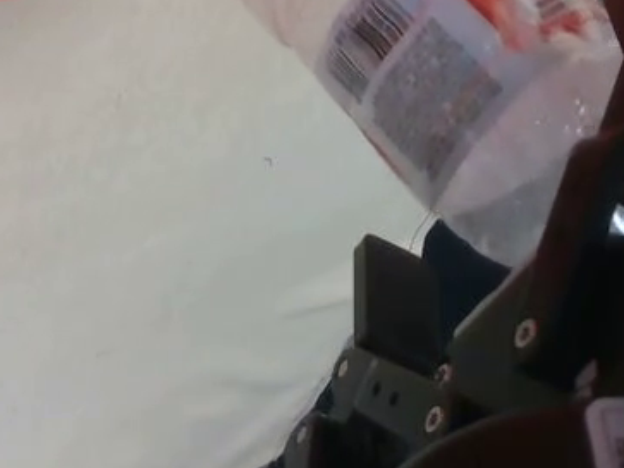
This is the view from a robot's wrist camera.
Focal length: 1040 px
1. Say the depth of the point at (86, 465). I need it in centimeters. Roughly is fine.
~77 centimeters
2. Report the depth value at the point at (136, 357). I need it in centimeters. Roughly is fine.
~67 centimeters
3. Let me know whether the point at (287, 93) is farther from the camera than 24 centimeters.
Yep
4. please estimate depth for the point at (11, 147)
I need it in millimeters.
~415 millimeters
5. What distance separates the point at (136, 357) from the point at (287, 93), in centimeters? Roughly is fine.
~23 centimeters
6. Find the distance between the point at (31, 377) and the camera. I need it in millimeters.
~592 millimeters
